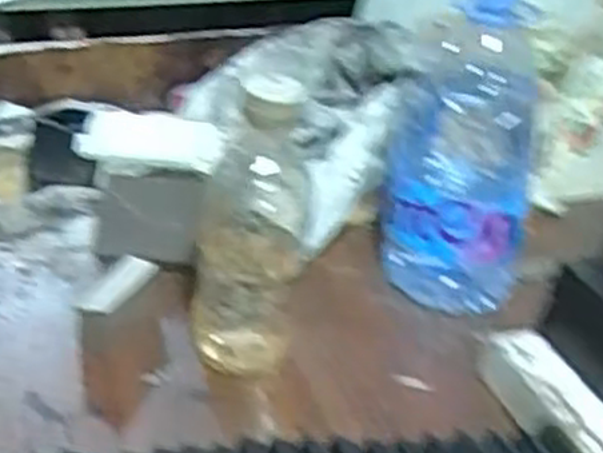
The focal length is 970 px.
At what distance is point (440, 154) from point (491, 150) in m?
0.042

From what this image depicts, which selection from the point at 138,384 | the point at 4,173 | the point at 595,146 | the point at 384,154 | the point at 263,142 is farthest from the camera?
the point at 595,146

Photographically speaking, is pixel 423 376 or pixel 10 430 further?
pixel 423 376

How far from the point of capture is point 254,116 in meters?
0.590

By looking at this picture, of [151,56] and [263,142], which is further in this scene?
[151,56]

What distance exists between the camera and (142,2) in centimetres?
132.2

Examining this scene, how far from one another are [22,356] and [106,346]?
5.9 centimetres

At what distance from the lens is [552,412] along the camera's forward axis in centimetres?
63.3

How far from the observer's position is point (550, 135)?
3.251 feet

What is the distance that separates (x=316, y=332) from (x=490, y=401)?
15.1 cm

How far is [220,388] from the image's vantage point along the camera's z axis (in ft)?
2.248

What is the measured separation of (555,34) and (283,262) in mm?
453

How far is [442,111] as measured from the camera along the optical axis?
74.0 cm

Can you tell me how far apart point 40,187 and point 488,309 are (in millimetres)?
398

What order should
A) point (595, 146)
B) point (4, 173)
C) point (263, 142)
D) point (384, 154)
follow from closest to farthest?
point (263, 142)
point (384, 154)
point (4, 173)
point (595, 146)

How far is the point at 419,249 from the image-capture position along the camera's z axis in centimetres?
75.4

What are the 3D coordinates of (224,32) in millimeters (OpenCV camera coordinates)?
(-79, -200, 985)

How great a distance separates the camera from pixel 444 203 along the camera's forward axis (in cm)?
73.6

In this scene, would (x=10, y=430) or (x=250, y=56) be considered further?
(x=250, y=56)

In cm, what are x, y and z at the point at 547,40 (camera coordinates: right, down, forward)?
(24.4, -18.5, 97.1)

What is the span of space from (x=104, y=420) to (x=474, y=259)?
292 mm

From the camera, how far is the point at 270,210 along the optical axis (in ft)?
2.075

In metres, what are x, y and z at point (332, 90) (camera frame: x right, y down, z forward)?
(0.030, -0.128, 0.908)
